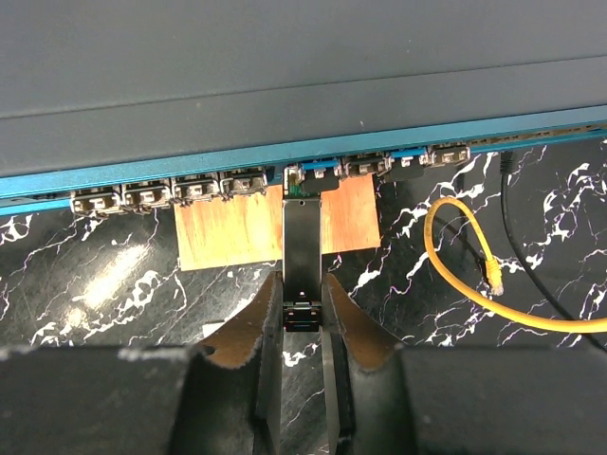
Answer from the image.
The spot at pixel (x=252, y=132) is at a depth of 10.5 cm.
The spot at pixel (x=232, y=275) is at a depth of 42.1 cm.
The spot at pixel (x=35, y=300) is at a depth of 41.5 cm.
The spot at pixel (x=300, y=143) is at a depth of 10.6 cm.
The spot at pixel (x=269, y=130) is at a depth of 10.5 cm.
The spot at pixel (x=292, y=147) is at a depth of 10.6 cm.
